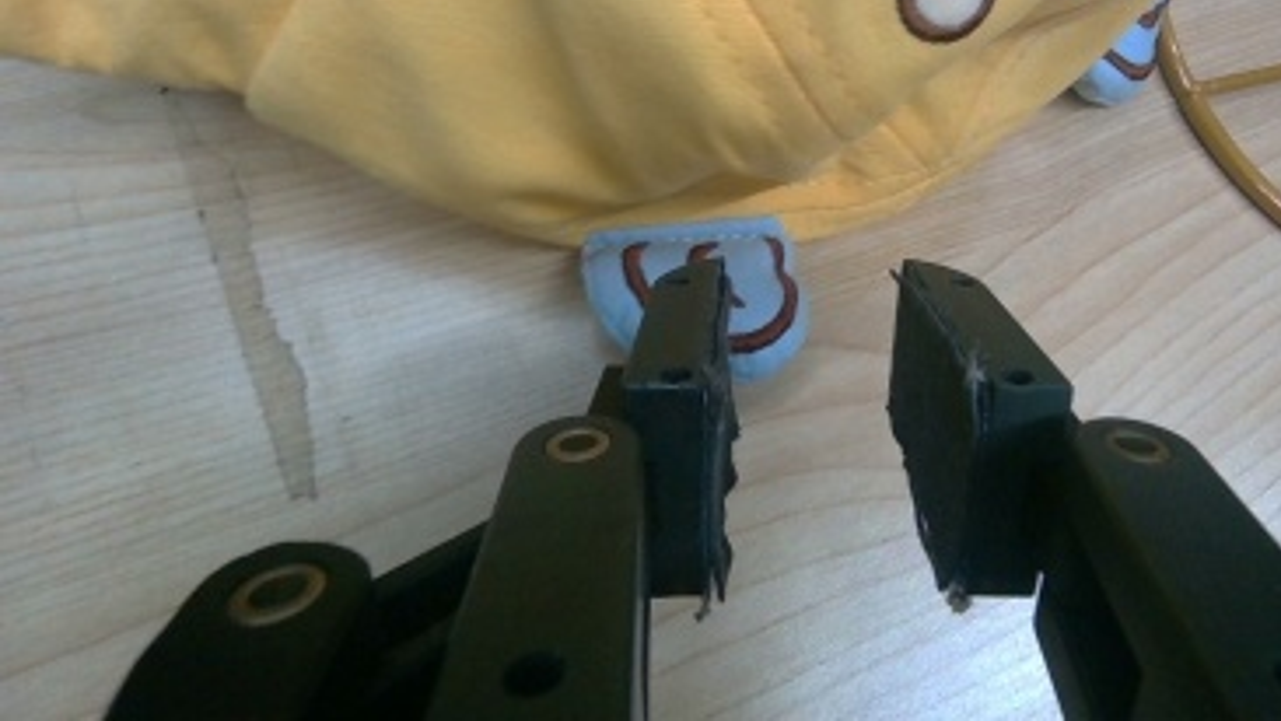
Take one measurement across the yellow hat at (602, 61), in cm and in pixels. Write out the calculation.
Physical size ~ 18.1 cm
Edge pixels: (54, 61), (1090, 61)
Size in the image = 1090 - 54 = 1036 px
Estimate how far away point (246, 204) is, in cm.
15.4
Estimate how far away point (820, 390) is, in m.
0.160
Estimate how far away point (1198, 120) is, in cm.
19.3
